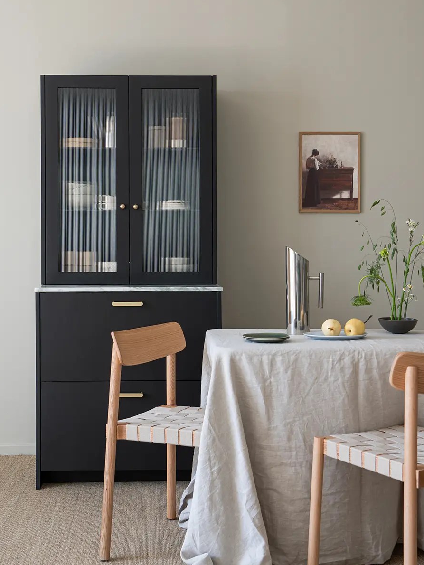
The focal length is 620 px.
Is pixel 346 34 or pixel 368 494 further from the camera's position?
pixel 346 34

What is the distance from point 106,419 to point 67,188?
1.07 metres

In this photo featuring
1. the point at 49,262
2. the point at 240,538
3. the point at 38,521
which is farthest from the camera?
the point at 49,262

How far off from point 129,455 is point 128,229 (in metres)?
1.02

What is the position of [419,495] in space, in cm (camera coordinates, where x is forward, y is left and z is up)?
(209, -70, -72)

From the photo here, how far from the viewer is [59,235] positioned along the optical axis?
2.81m

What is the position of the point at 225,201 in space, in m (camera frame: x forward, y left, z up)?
(3.21, -0.07, 0.42)

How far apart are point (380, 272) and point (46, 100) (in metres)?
1.82

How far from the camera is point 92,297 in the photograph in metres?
2.73

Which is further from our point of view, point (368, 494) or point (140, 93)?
point (140, 93)

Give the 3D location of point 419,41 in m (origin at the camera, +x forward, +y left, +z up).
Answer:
(3.22, -1.08, 1.26)

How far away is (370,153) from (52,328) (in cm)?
184

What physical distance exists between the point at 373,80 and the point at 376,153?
373 mm

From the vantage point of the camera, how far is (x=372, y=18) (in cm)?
321

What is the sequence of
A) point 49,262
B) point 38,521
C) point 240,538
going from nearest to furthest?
point 240,538 → point 38,521 → point 49,262

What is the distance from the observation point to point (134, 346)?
208 centimetres

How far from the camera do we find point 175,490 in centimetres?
255

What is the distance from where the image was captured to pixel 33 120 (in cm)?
315

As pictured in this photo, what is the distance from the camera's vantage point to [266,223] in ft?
10.6

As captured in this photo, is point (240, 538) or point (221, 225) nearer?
point (240, 538)

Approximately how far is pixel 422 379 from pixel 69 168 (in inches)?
74.6

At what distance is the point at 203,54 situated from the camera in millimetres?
3169

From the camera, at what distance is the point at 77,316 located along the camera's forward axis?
8.95 ft
